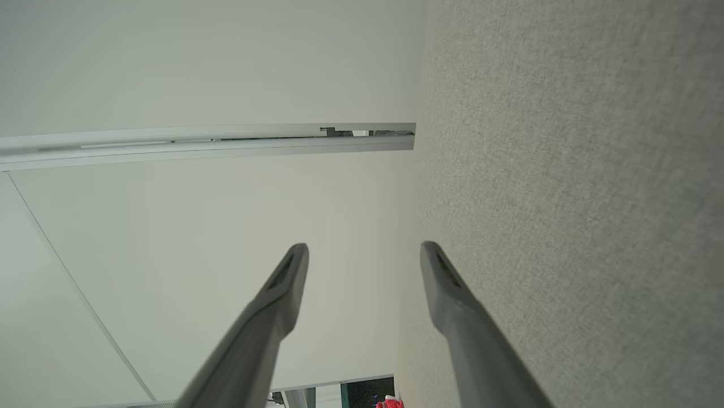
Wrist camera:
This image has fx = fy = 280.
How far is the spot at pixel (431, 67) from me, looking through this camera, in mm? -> 326 millimeters
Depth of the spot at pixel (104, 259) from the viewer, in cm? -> 74.8 centimeters
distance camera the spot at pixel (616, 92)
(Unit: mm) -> 104 millimeters
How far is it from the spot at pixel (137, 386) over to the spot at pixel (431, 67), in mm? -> 1315 millimeters
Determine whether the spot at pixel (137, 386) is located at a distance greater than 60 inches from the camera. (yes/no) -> no
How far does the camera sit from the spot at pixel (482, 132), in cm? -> 20.4 centimeters
